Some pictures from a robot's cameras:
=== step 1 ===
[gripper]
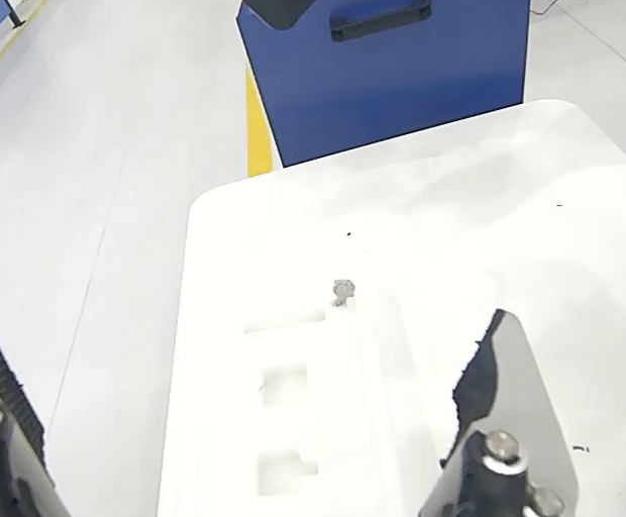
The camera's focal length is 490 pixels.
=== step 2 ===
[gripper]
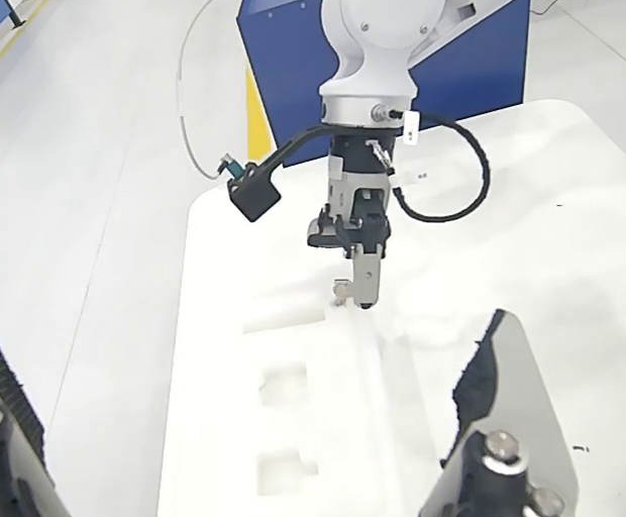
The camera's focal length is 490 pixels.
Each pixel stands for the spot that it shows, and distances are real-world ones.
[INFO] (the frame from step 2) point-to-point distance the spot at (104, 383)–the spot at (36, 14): 495 cm
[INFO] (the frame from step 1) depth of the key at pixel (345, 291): 56 cm
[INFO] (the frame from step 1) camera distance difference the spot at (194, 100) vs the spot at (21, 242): 49 cm
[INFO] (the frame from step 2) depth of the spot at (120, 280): 164 cm
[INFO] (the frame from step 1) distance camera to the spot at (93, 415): 127 cm
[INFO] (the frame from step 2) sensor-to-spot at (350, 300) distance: 55 cm
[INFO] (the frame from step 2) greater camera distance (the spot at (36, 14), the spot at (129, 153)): The spot at (36, 14)
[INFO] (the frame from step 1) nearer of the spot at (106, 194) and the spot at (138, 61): The spot at (106, 194)
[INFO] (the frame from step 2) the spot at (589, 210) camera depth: 61 cm
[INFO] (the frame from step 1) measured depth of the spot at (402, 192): 71 cm
